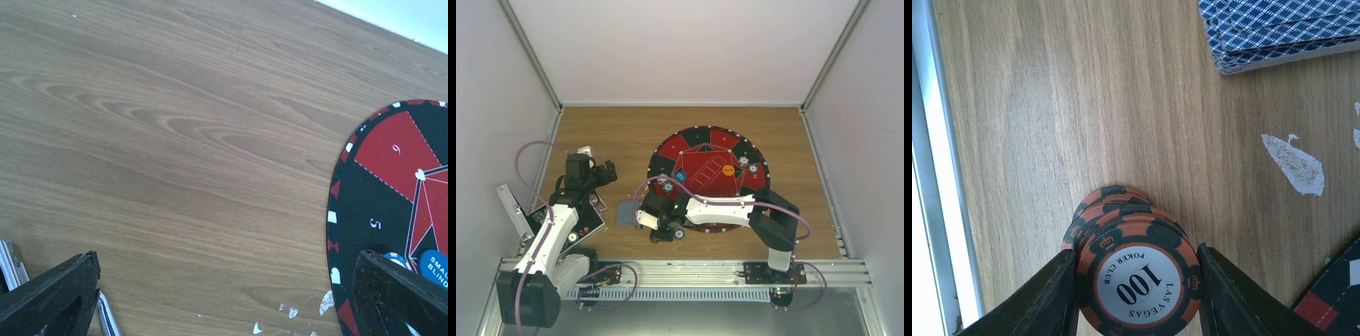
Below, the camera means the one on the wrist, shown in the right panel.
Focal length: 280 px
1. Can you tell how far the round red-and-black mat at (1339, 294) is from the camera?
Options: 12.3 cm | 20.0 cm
12.3 cm
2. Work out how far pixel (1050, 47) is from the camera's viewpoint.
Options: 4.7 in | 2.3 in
4.7 in
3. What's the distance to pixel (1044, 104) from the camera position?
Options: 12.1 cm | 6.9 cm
12.1 cm
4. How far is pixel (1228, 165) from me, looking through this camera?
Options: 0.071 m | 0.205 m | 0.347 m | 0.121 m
0.121 m
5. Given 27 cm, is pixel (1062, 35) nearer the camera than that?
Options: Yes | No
Yes
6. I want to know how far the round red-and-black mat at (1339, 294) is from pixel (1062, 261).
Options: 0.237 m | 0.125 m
0.125 m
